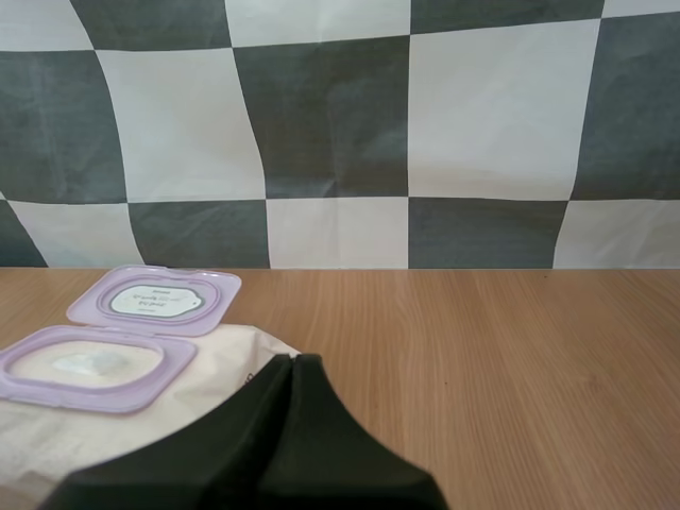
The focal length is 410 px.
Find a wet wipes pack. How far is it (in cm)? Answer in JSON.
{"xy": [109, 366], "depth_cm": 22.8}
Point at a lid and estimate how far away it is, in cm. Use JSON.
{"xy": [135, 298], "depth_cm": 29.4}
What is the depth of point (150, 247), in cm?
48.2
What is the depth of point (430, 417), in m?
0.285
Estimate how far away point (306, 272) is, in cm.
46.0
